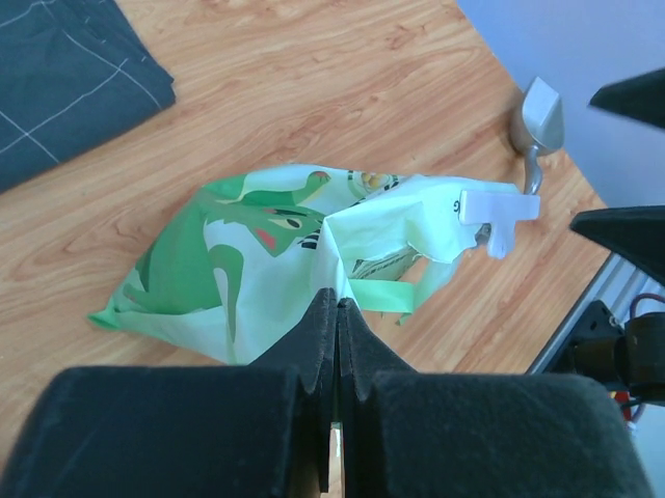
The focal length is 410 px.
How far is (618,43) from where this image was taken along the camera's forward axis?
1.789 feet

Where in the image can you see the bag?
(249,265)

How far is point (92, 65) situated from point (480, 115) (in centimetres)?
47.0

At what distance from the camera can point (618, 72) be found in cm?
56.1

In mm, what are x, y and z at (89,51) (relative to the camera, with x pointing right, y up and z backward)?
(-218, 176, -350)

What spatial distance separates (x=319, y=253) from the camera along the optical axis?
165mm

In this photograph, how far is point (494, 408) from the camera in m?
0.033

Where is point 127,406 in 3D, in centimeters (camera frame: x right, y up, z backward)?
(-1.7, -1.2, -3.3)

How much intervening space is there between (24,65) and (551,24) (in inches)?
25.58

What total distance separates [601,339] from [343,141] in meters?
0.378

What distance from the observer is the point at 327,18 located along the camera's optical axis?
506 millimetres

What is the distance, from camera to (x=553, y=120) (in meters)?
0.590

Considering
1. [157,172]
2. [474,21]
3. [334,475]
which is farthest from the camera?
[474,21]

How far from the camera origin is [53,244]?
318mm

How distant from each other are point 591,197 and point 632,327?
0.895 feet

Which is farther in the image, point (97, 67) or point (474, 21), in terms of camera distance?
point (474, 21)

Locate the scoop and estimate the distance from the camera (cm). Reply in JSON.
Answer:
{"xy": [540, 119], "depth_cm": 58.4}

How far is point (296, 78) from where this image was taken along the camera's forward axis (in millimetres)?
460

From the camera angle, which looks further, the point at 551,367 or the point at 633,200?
the point at 633,200
